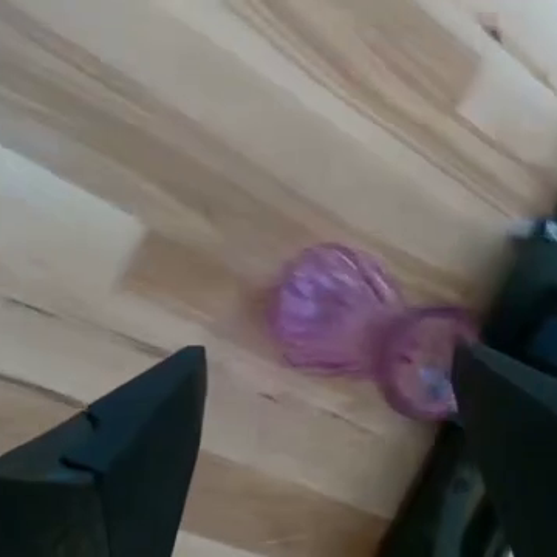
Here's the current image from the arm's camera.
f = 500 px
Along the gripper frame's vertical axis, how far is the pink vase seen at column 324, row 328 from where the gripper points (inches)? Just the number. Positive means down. 2.5
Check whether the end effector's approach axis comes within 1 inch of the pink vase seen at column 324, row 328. Nope
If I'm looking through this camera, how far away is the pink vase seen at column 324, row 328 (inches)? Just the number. 10.5
